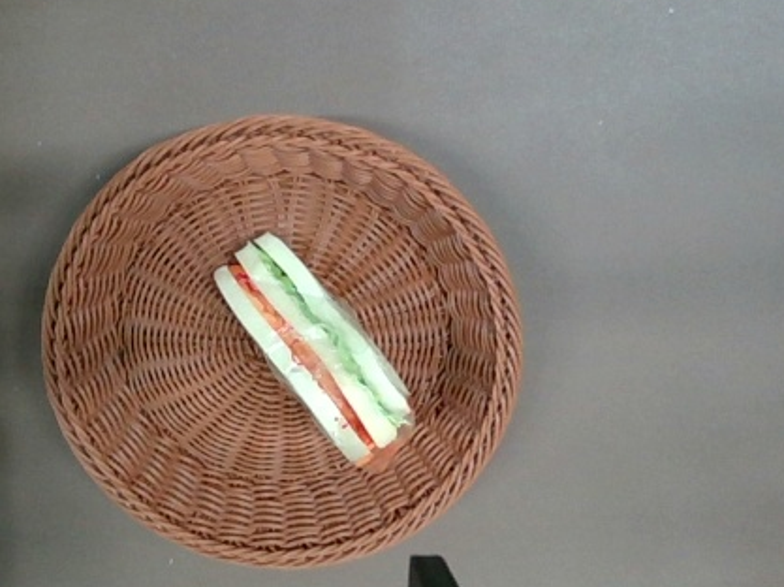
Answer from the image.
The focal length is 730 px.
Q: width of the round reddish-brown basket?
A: That'd be about 29.0 centimetres.
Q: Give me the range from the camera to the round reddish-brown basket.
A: Depth: 49.5 centimetres.
